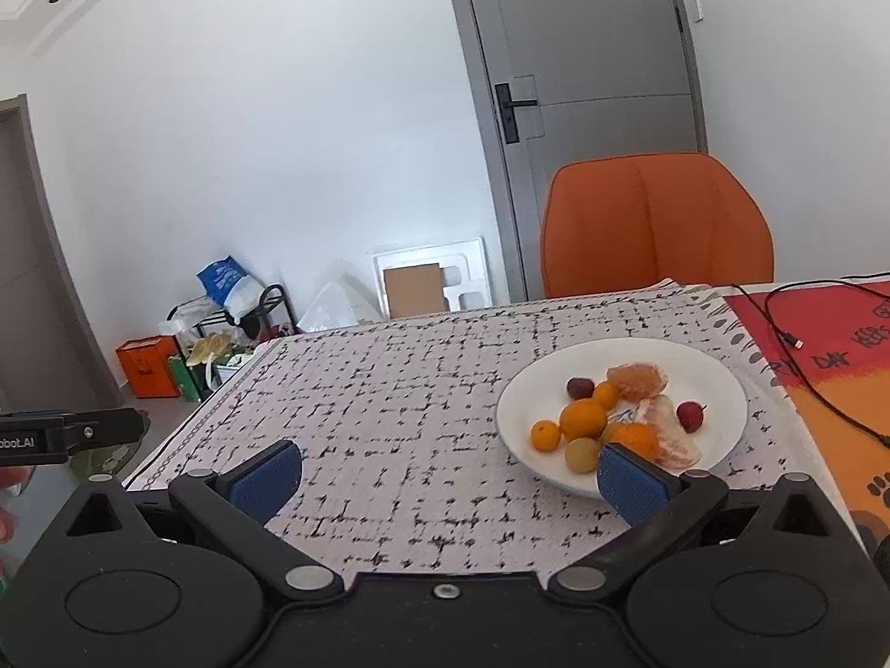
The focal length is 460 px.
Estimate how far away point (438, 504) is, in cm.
34.2
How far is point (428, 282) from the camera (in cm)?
190.0
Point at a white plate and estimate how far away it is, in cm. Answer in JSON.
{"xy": [534, 395], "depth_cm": 40.7}
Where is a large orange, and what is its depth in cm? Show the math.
Pixel: (583, 418)
Edge pixels: (559, 422), (607, 416)
Span in the image = √((607 − 559)² + (422 − 416)²) = 48 px
Physical span ≈ 3.8 cm
Depth = focal length × physical span ÷ span in the image = 460 × 3.8 ÷ 48 = 36.4 cm
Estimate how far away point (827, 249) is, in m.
0.856
